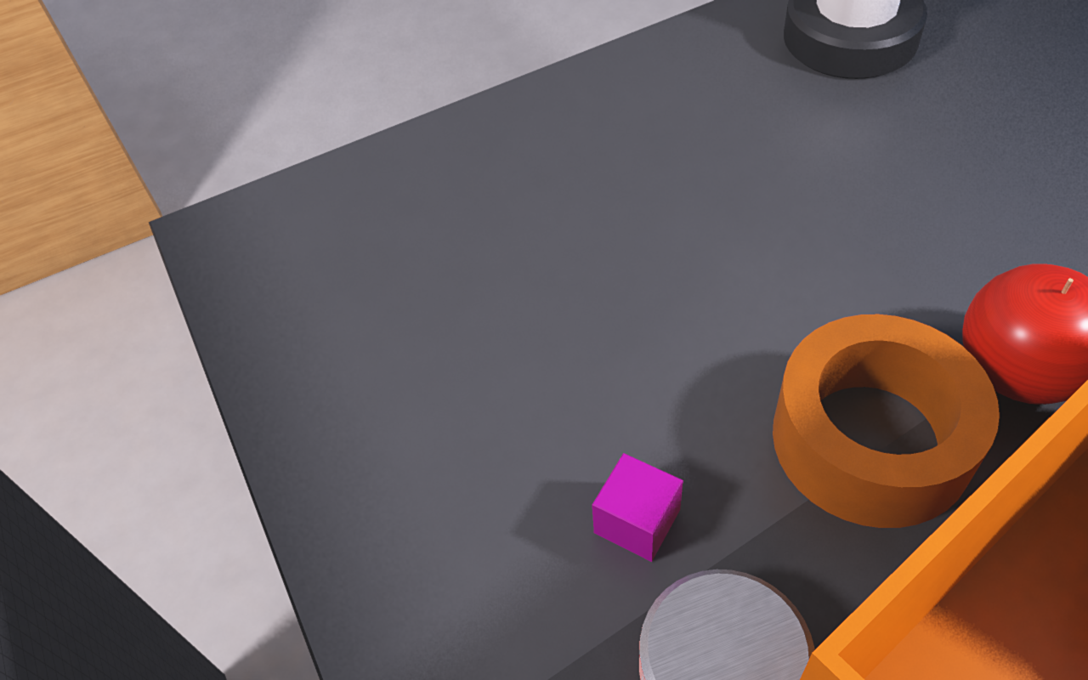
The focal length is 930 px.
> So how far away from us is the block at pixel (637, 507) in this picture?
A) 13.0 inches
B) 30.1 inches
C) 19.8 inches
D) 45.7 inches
C) 19.8 inches
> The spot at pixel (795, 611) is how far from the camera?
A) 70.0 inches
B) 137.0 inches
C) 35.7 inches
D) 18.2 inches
D) 18.2 inches
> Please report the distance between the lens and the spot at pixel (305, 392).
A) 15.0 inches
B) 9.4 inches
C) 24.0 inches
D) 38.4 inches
C) 24.0 inches
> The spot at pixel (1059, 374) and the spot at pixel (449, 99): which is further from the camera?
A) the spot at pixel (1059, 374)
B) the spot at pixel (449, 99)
B) the spot at pixel (449, 99)
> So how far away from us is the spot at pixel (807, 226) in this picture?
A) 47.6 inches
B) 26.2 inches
B) 26.2 inches
